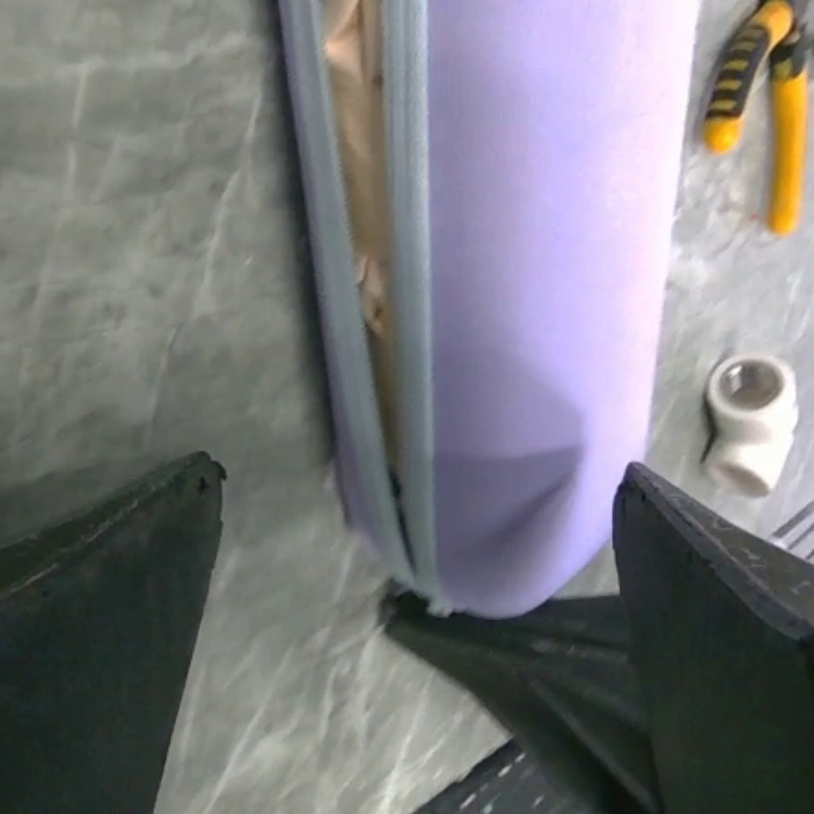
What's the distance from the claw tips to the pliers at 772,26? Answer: About 10.7 inches
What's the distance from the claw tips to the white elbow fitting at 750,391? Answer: About 10.3 inches
